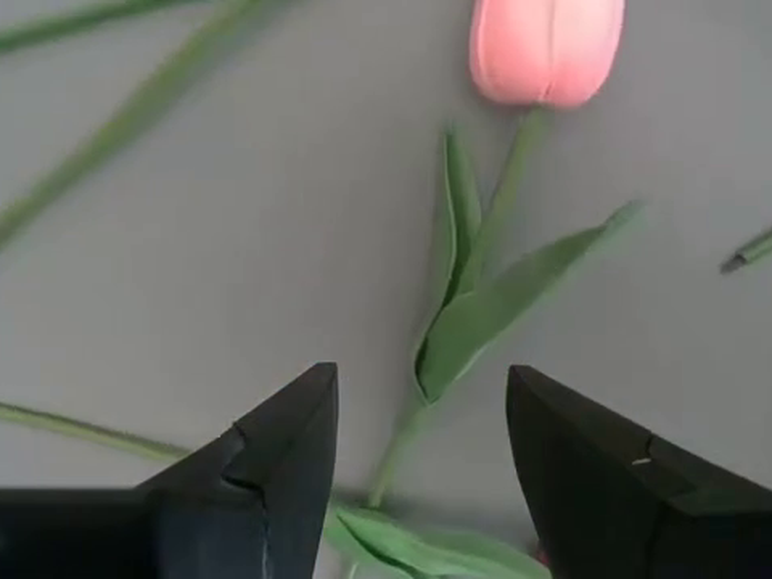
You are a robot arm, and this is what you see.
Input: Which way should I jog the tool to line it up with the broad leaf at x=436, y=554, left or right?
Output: right
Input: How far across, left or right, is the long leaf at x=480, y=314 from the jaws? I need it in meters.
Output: right by 0.022 m
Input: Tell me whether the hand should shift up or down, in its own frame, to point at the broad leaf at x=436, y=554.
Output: down
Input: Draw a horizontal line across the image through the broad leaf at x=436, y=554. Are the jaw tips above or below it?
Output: above
